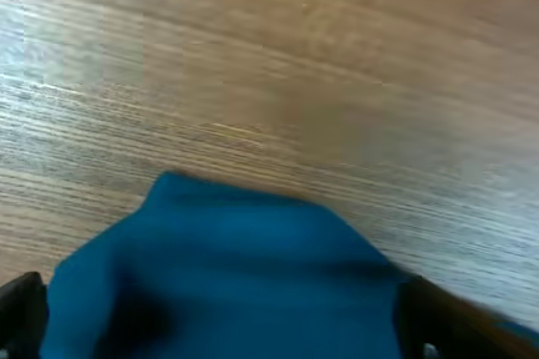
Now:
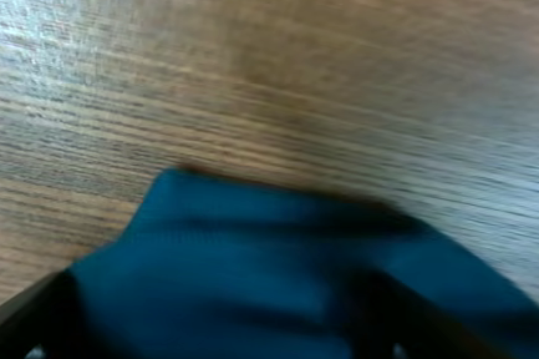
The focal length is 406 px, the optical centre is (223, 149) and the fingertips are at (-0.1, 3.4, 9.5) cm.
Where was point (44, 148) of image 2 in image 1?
[88, 162]
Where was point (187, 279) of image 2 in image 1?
[175, 243]
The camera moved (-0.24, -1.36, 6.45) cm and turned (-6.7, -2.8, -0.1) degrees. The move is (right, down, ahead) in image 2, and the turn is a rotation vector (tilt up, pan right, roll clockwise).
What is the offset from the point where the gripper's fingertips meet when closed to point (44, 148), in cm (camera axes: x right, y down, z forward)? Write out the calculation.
Same point in image 1: (88, 162)
Lens distortion: small
With the camera's turn undone = (88, 162) rotated by (6.7, 2.8, 0.1) degrees = (109, 114)
Parallax in x = 109 - 44 = 65 px
Pixels from centre = 109 - 223 = -114 px
Depth = (focal length * move right - pixels from centre * move ahead) / parallax = (406 * (-0.24) - (-114) * 6.45) / 65 = (-97.44 - (-735.3)) / 65 = 637.86 / 65 = 9.8 cm
Right of the camera = (x - centre x) * depth / focal length = (44 - 223) * 9.8 / 406 = -4.3 cm
Down from the camera = (y - centre y) * depth / focal length = (148 - 149) * 9.8 / 406 = 0.0 cm
From the fingertips = (right, down, depth) - fingertips = (-4.3, 0.0, 9.8) - (-0.1, 3.4, 9.5) = (-4.2, -3.4, 0.3) cm
Between the fingers? no
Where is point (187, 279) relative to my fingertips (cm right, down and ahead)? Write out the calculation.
Same point in image 1: (175, 243)
Lens distortion: small
With the camera's turn undone = (175, 243) rotated by (6.7, 2.8, 0.1) degrees = (196, 194)
Parallax in y = 194 - 279 = -85 px
Pixels from centre = 194 - 149 = 45 px
Depth = (focal length * move down - pixels from centre * move ahead) / parallax = (406 * (-1.36) - 45 * 6.45) / (-85) = (-552.16 - 290.25) / (-85) = -842.41 / (-85) = 9.9 cm
Right of the camera = (x - centre x) * depth / focal length = (187 - 223) * 9.9 / 406 = -0.9 cm
Down from the camera = (y - centre y) * depth / focal length = (279 - 149) * 9.9 / 406 = 3.2 cm
From the fingertips = (right, down, depth) - fingertips = (-0.9, 3.2, 9.9) - (-0.1, 3.4, 9.5) = (-0.8, -0.2, 0.4) cm
Between the fingers? yes
